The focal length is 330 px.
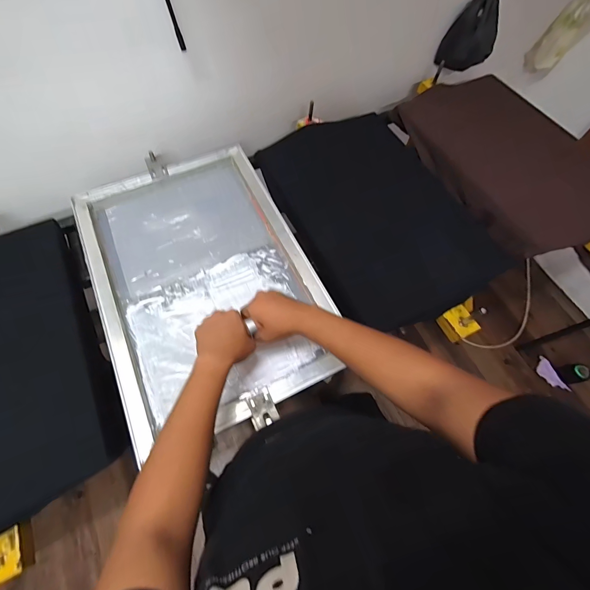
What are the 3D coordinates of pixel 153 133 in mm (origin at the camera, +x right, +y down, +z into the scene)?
(-477, -545, 1029)

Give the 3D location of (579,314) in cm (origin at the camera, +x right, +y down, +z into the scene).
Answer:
(140.2, 8.6, 173.9)

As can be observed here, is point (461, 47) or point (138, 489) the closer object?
point (138, 489)

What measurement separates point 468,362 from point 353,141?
1.17m

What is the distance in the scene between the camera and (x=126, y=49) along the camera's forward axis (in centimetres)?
86.4

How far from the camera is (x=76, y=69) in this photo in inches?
33.52

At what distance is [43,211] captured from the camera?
1.02 metres

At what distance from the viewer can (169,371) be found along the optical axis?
2.140 ft

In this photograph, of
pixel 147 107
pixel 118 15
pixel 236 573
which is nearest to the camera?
pixel 236 573

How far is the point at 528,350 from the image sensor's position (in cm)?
164.5

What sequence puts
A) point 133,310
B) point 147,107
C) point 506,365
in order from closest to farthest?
1. point 133,310
2. point 147,107
3. point 506,365

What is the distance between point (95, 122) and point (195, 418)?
100.5 centimetres

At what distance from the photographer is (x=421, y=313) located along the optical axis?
0.96m

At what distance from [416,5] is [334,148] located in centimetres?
50.6

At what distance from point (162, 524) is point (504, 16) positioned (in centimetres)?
187.5

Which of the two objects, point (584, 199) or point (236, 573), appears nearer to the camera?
point (236, 573)

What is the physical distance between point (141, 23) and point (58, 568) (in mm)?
1831

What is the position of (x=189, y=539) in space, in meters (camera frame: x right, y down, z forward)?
(-0.117, 0.263, 0.367)

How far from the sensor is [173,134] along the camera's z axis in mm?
1043

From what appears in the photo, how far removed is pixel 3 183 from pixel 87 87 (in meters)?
0.41

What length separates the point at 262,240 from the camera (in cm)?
80.0

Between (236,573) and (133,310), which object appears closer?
(236,573)

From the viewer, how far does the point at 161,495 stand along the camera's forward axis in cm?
36.0
